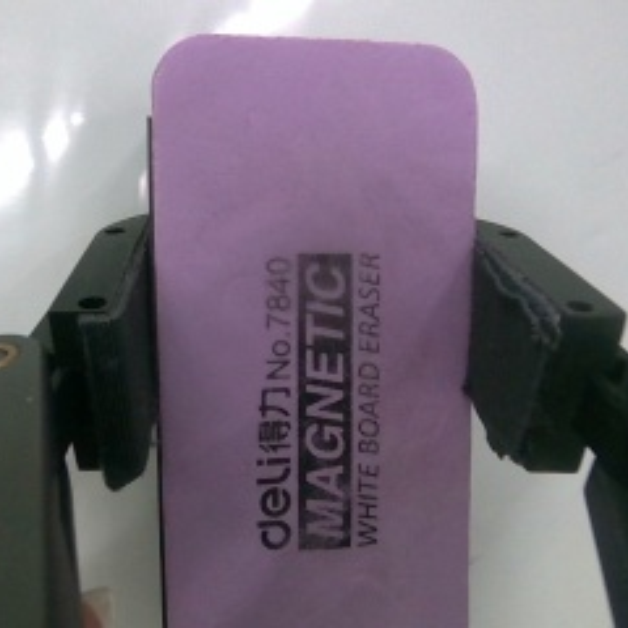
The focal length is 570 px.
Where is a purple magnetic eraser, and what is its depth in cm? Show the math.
Pixel: (312, 139)
Endpoints: (158, 332), (467, 332)
Size in the image = 467 - 158 = 309 px
Real size: about 5.2 cm
Distance = focal length * real size / size in the image = 570 * 5.2 / 309 = 9.6 cm
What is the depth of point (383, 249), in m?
0.094
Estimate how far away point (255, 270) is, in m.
0.092
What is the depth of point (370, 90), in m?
0.092
